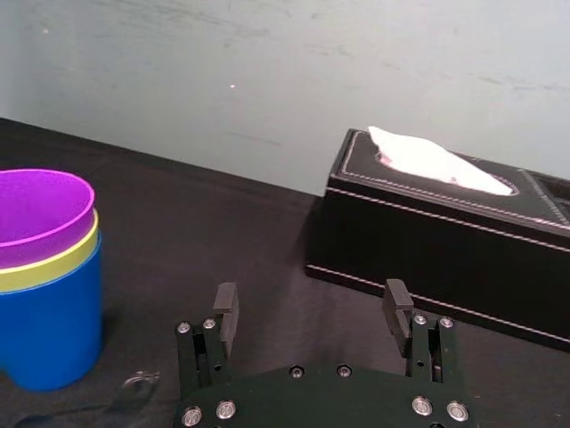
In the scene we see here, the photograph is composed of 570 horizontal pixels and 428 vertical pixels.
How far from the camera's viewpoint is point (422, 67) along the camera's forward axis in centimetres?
55.1

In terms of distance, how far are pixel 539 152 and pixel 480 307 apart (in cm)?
44.2

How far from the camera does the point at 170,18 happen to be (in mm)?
612

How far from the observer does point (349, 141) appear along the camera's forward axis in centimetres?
31.7

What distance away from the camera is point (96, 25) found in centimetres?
65.2

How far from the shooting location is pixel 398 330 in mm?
160

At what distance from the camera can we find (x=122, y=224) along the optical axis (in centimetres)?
31.8

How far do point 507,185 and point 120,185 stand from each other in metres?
0.37

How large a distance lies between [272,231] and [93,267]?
194 millimetres

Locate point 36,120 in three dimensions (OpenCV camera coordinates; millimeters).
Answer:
(-577, -226, 796)

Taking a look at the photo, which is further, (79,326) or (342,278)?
(342,278)

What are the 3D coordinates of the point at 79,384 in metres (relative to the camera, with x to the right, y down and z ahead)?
(-0.115, 0.091, 0.191)

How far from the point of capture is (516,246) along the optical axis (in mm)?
237

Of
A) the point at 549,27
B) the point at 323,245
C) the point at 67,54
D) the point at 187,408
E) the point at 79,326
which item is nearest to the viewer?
the point at 187,408

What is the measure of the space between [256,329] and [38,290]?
13.7cm

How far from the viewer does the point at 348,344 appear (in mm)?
244

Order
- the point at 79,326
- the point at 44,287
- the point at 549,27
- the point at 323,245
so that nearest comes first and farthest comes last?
1. the point at 44,287
2. the point at 79,326
3. the point at 323,245
4. the point at 549,27

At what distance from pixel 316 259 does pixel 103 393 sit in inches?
6.67

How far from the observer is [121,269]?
270mm

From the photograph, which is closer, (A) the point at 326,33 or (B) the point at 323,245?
(B) the point at 323,245

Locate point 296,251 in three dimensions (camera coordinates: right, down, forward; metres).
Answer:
(0.007, 0.030, 0.325)

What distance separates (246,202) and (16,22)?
2.258 ft

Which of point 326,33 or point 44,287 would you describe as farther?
point 326,33
